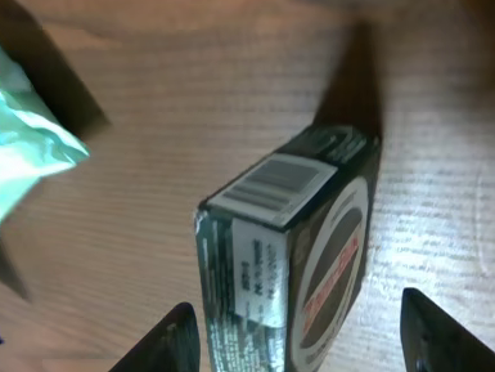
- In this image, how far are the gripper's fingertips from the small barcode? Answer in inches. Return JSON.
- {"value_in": 1.3}
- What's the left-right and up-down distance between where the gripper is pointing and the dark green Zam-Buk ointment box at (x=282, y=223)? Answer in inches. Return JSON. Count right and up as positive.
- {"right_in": 0.0, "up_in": 1.1}
